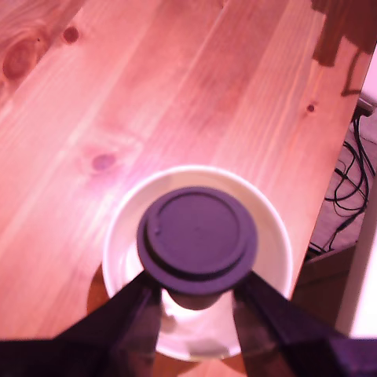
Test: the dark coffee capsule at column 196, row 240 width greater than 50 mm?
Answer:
nope
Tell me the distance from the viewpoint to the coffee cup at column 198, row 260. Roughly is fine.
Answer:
~99 mm
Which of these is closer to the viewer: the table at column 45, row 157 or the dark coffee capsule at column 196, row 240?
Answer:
the dark coffee capsule
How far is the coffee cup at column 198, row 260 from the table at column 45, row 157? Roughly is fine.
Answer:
~166 mm
